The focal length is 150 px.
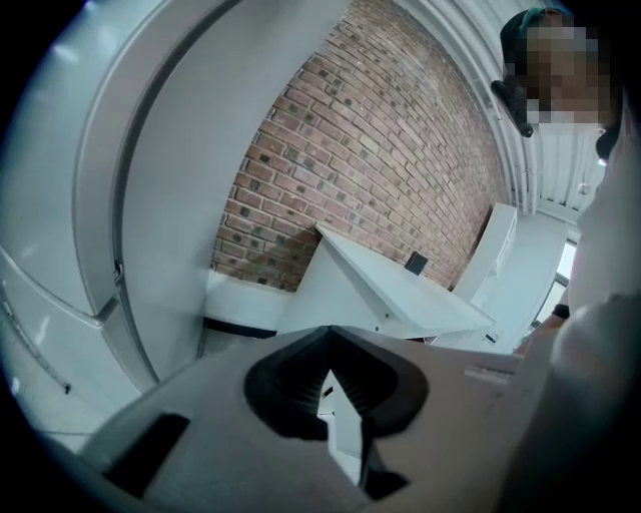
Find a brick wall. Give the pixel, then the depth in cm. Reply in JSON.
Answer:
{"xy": [380, 149], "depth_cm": 64.5}

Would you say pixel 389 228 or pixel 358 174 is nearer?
pixel 358 174

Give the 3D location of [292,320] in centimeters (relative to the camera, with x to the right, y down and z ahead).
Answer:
(-14.7, 30.7, 65.2)

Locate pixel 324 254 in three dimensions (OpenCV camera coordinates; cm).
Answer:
(-0.4, 0.7, 55.5)

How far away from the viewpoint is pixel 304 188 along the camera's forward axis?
0.624 meters

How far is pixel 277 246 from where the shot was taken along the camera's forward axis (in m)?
0.689

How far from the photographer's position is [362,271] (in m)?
0.310

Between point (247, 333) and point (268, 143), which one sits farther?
point (247, 333)

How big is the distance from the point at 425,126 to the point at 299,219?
936 mm

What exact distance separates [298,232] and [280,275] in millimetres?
237

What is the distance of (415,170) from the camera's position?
2.453ft

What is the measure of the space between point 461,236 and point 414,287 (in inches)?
49.35

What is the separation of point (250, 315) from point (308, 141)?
2.930 feet

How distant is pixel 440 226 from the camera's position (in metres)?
1.002

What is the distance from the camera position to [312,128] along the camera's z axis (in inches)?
20.83

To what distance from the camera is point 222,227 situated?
1.889ft

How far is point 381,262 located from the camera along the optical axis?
24.34 inches

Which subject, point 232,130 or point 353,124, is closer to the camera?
point 232,130
